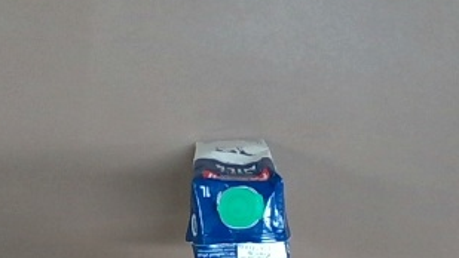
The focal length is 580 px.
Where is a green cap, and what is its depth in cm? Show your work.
Pixel: (238, 202)
Endpoints: (217, 207), (263, 207)
Apparent span = 263 - 217 = 46 px
True span: about 3.7 cm
Distance from the camera = focal length * true span / apparent span = 580 * 3.7 / 46 = 46.7 cm
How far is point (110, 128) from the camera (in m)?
0.620
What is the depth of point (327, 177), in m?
0.631
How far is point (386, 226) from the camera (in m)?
0.642
